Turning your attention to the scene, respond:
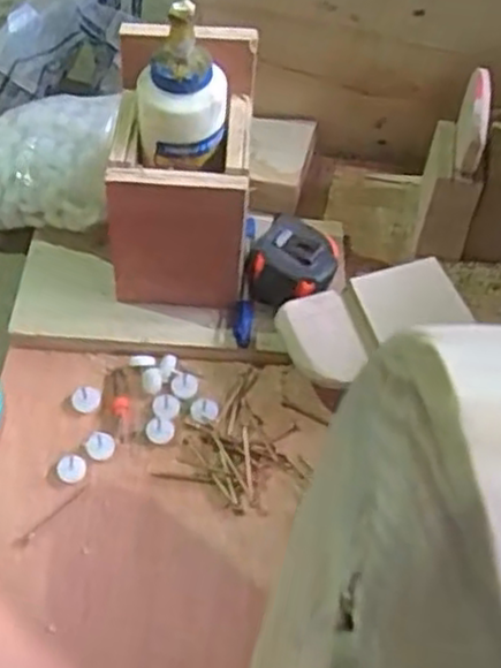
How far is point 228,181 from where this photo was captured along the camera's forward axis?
553mm

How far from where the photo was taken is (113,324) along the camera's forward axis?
0.64 meters

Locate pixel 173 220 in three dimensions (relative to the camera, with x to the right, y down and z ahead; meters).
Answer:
(-0.054, -0.080, 0.579)

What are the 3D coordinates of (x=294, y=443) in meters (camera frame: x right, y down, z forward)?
(0.030, 0.078, 0.609)

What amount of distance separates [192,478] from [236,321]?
0.12 m

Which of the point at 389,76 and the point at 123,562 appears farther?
the point at 389,76

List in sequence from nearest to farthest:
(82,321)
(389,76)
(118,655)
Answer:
(118,655) < (82,321) < (389,76)

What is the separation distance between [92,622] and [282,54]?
1.554 feet

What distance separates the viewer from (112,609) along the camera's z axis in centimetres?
53.7

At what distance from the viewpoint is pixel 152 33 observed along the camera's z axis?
22.23 inches

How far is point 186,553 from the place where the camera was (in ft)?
1.85

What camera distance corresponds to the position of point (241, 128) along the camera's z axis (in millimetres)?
590

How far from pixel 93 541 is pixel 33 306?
19.5 cm

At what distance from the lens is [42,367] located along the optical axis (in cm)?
63.6

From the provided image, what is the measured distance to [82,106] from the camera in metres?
0.70

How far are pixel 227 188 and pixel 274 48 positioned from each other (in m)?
0.21

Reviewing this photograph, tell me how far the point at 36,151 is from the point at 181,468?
0.956 ft

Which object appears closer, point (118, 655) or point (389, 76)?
point (118, 655)

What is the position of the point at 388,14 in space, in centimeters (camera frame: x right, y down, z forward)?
(11.1, -25.8, 66.5)

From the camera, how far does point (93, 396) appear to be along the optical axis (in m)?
0.61

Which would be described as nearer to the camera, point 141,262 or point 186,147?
point 186,147

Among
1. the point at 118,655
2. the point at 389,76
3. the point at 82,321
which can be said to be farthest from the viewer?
the point at 389,76

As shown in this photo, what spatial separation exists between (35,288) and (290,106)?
292mm
